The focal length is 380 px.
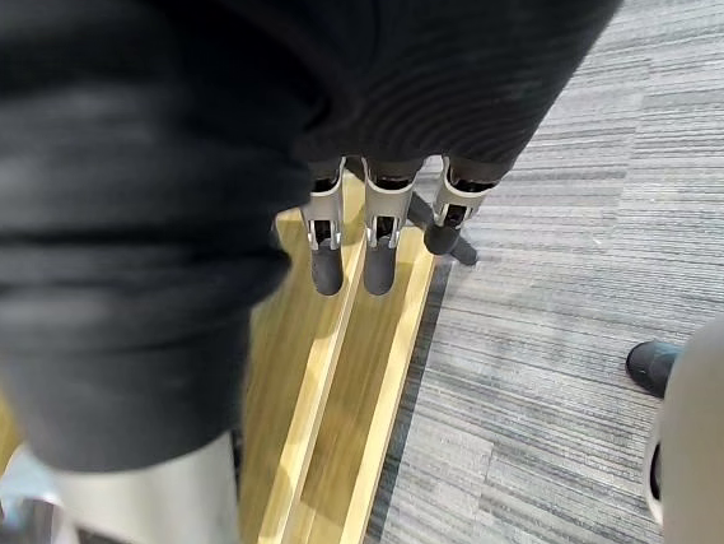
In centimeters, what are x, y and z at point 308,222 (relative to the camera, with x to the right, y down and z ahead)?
(-1.9, -1.7, 13.6)

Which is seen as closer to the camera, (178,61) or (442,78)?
(178,61)

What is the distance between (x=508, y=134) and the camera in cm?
8.3

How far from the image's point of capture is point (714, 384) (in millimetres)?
142

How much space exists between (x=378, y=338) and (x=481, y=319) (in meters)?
0.16

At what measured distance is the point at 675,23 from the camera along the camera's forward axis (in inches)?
21.30

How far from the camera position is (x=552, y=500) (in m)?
0.47

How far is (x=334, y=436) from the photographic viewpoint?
0.57 m

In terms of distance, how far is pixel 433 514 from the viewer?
0.55 m

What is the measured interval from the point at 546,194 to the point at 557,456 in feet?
1.21

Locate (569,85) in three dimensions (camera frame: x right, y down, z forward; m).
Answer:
(0.317, -0.283, 0.605)

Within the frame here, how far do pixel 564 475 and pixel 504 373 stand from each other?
145 millimetres

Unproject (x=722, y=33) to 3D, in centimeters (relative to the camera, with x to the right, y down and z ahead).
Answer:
(46.9, -31.0, 50.4)

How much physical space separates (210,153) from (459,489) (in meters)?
0.62

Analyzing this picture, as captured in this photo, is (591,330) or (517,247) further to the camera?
(517,247)

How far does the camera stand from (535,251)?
57.1 centimetres

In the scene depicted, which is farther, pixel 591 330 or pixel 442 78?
pixel 591 330

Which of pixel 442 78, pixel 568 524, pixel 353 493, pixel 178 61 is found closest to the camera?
pixel 178 61

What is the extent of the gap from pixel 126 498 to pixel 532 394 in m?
0.56

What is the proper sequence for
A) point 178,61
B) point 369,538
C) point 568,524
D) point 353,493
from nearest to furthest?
point 178,61 → point 568,524 → point 353,493 → point 369,538

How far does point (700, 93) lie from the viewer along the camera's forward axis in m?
0.50

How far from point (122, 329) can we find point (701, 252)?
0.60 metres

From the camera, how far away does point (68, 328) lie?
0.04 metres
